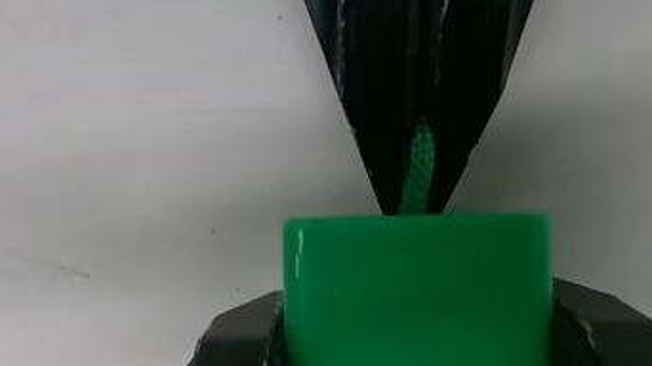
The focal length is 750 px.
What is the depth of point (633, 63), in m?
0.102
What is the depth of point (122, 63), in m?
0.104
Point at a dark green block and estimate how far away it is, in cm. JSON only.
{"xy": [416, 315], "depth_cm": 7.9}
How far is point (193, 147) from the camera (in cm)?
10.4
